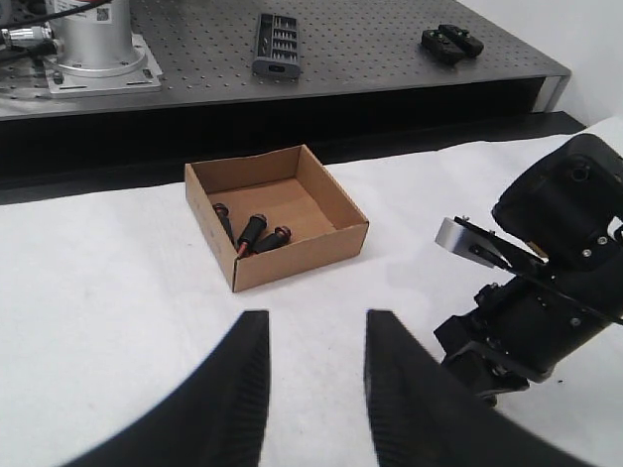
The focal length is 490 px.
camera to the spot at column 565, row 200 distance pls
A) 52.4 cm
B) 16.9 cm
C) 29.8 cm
C
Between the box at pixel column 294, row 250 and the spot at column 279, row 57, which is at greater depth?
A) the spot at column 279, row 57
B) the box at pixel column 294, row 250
A
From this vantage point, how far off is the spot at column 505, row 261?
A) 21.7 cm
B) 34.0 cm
B
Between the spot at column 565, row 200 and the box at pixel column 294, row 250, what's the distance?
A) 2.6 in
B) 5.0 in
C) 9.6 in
C
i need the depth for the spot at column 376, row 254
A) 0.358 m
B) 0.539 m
B
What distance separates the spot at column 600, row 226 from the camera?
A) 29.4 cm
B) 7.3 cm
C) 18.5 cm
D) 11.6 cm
A
